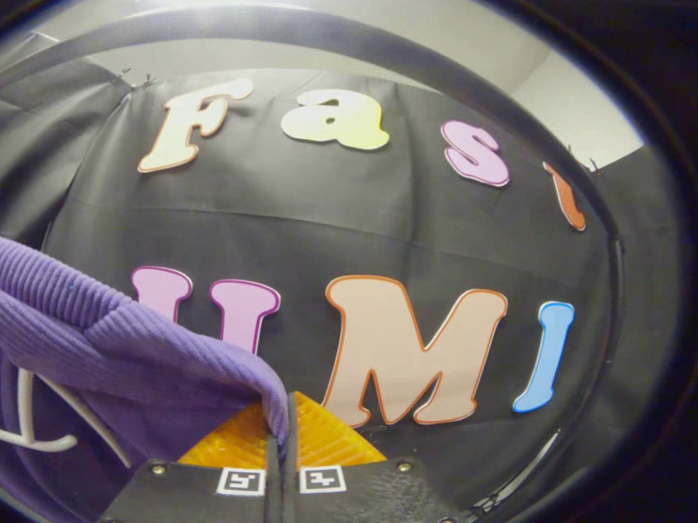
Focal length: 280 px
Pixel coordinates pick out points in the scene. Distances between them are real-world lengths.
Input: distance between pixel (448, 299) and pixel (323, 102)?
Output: I get 59 centimetres.
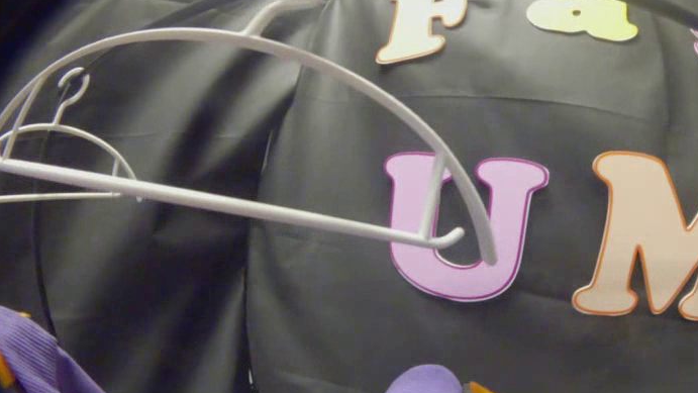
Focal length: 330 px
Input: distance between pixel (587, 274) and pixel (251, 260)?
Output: I get 73 centimetres.
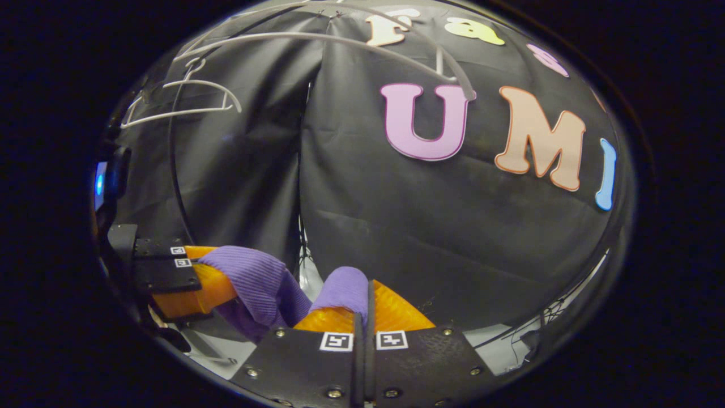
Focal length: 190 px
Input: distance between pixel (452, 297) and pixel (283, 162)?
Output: I get 89 centimetres.
